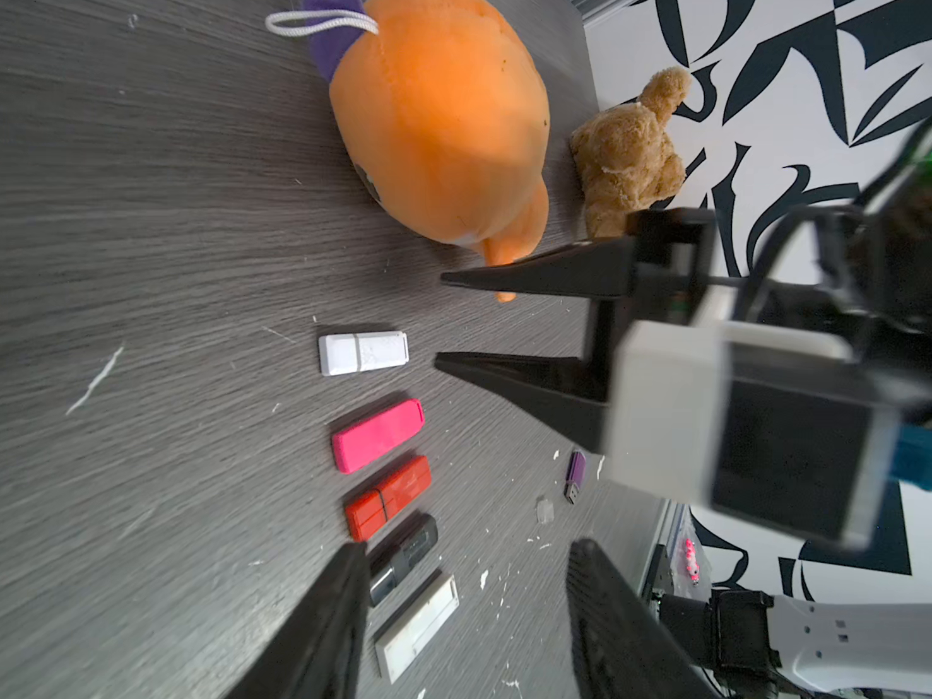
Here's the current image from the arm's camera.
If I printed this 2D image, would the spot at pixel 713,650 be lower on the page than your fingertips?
yes
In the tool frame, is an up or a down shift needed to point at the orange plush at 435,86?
up
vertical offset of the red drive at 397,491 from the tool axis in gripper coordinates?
down: 3.3 in
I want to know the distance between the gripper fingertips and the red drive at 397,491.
5.3 in
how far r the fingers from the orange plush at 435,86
6.5 in
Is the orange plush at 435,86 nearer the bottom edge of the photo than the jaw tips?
no
